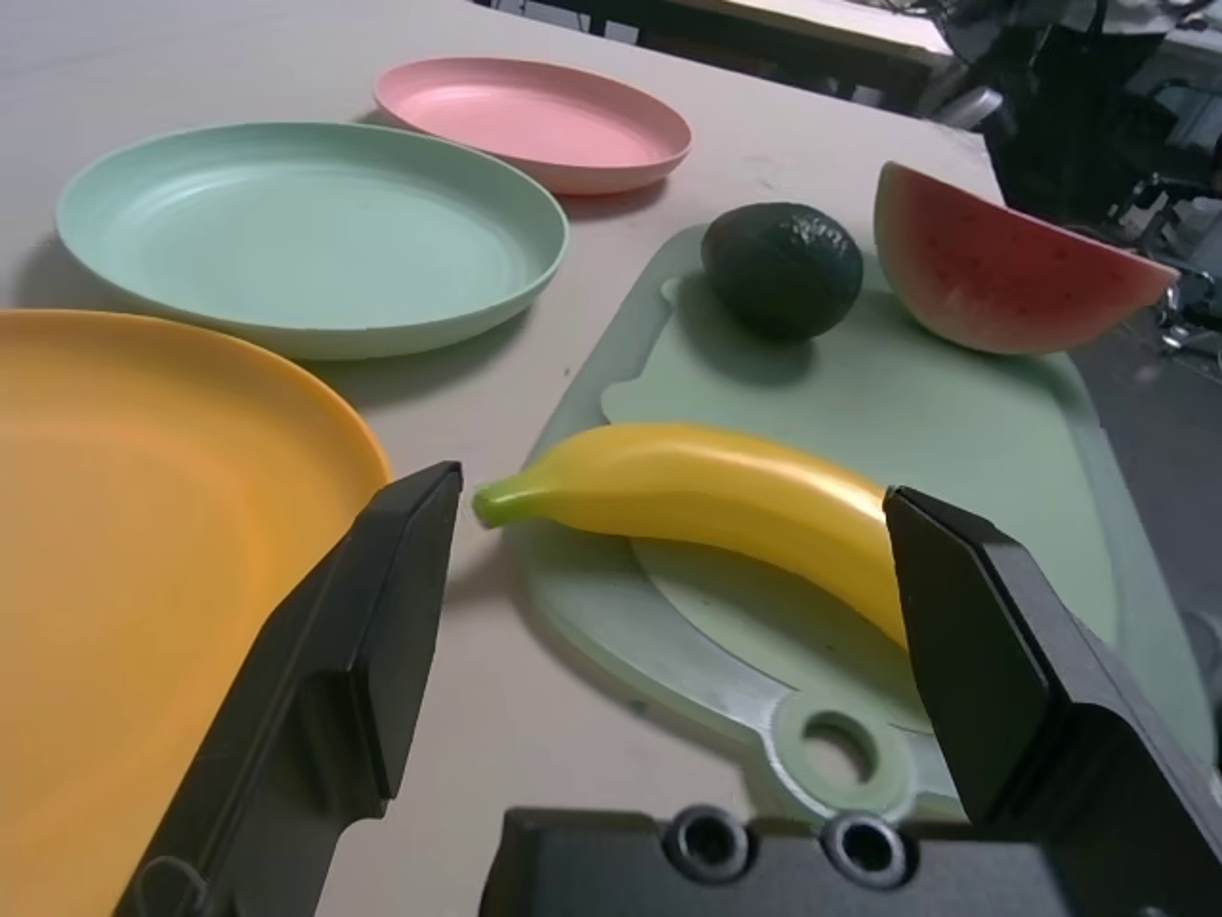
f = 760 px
10 centimetres of clearance, enough for the watermelon wedge? yes
distance from the banana at x=757, y=497 to the avocado at x=783, y=266? Tell me briefly. The real-world distance between the banana at x=757, y=497 and the avocado at x=783, y=266 is approximately 12.9 centimetres.
Measure the width of the avocado from the image. Tell me briefly. Measured across, the avocado comes to 6.2 centimetres.
The watermelon wedge: how long? Tell me briefly. The real-world length of the watermelon wedge comes to approximately 10.5 centimetres.
At what distance from the camera does the yellow plate appear? Tell me briefly. From the viewpoint of this photo, the yellow plate is 21.2 centimetres away.
